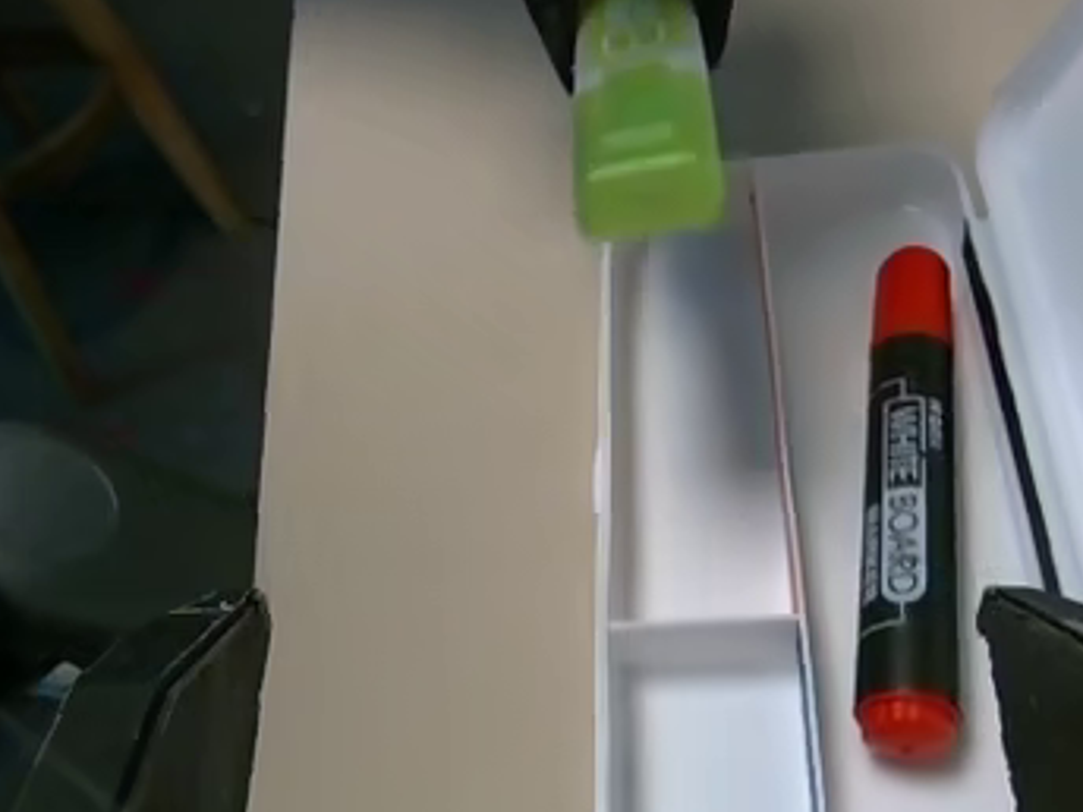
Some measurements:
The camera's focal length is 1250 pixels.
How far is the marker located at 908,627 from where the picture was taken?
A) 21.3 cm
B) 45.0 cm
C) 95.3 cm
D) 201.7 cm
A) 21.3 cm
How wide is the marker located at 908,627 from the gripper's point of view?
1.6 cm
